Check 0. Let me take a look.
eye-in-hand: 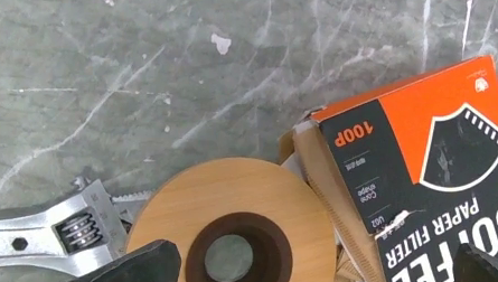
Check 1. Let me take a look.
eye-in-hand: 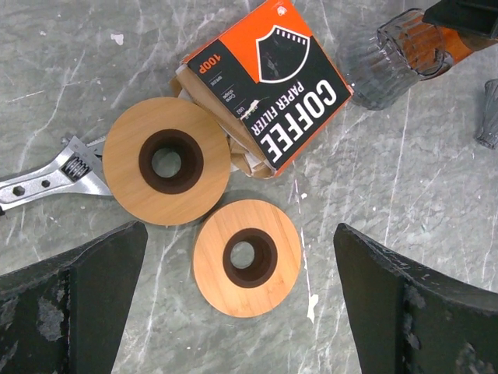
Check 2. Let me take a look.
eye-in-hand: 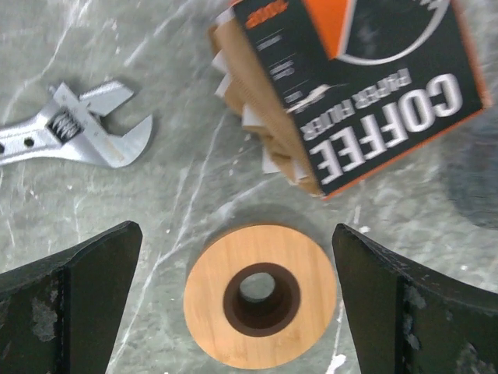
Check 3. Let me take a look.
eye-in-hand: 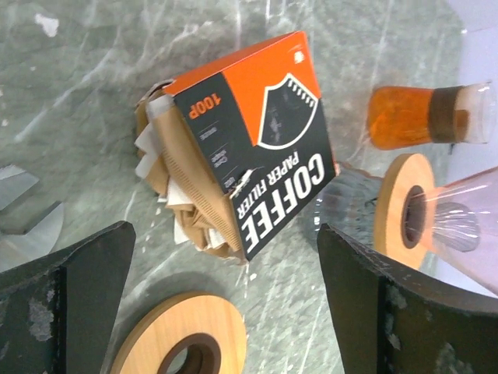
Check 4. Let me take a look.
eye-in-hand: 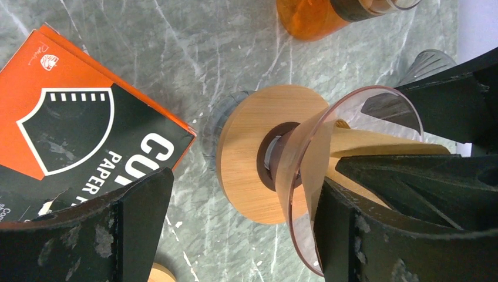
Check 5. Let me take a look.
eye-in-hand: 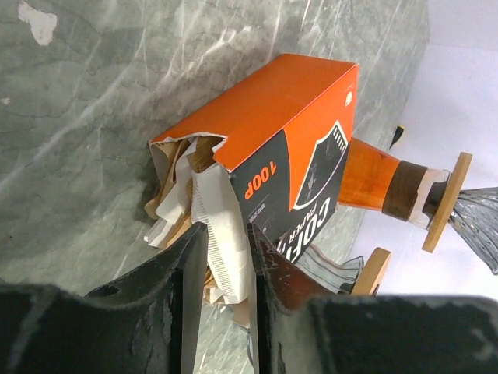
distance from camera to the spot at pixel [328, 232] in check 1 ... 41.5 centimetres
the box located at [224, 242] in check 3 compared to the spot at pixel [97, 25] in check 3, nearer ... the spot at pixel [97, 25] in check 3
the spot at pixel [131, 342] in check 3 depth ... 22.0 centimetres
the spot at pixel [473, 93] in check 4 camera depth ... 15.0 centimetres
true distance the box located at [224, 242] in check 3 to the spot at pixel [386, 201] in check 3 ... 13.8 centimetres
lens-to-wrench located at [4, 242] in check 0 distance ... 25.2 centimetres
